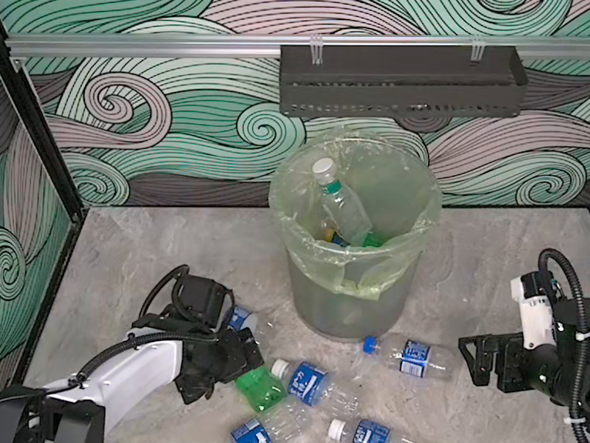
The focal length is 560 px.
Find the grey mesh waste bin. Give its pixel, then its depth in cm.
(329, 309), 96.5 cm
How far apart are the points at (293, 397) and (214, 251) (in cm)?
39.0
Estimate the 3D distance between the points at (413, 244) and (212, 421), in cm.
44.5
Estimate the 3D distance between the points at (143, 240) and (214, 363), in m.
0.493
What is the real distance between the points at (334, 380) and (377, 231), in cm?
28.4
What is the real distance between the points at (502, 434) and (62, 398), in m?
0.694
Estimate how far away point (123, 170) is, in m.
1.206
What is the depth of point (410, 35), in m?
0.969
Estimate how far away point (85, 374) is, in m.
0.517
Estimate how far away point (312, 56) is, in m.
0.955
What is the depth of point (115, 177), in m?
1.213
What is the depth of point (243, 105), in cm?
108.2
